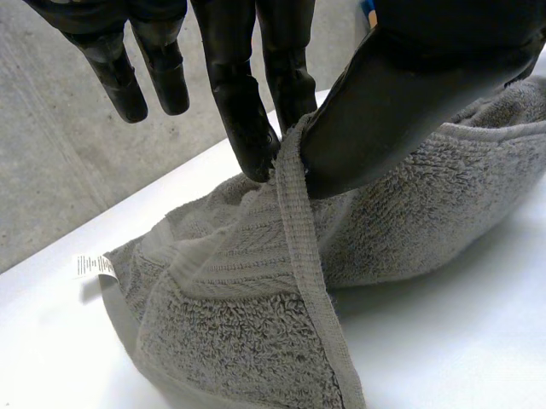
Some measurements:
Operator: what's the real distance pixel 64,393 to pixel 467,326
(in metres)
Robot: About 0.307 m.
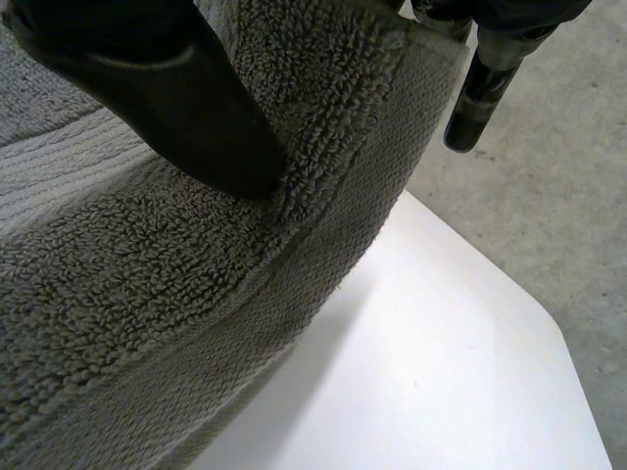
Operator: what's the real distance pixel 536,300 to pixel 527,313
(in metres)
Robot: About 0.077 m.
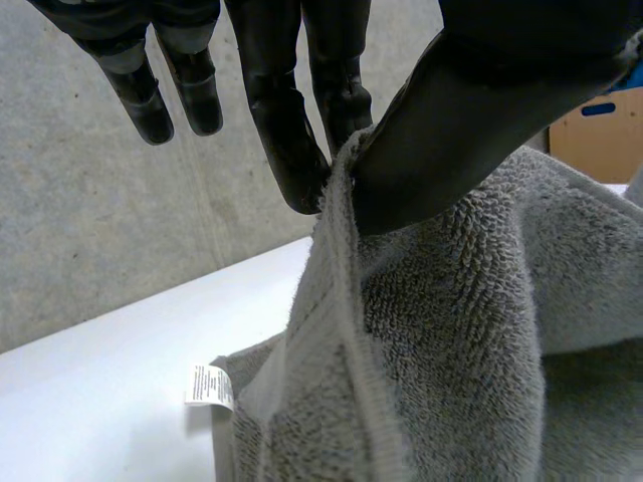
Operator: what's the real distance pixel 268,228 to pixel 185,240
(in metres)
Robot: About 0.161 m.
